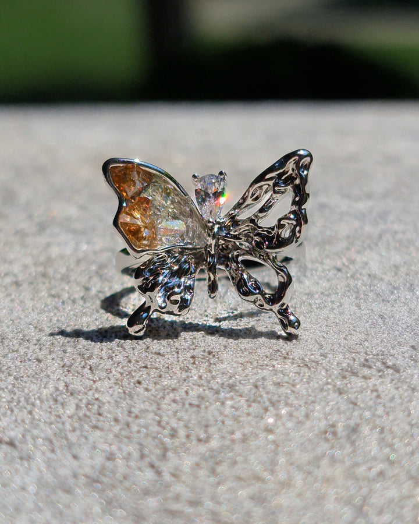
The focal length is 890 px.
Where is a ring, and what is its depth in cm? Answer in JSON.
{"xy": [207, 234], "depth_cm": 10.8}
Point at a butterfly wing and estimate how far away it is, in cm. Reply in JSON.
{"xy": [268, 239], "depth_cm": 10.7}
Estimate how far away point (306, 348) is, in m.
0.105
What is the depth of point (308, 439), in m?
0.094
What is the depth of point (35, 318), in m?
0.115
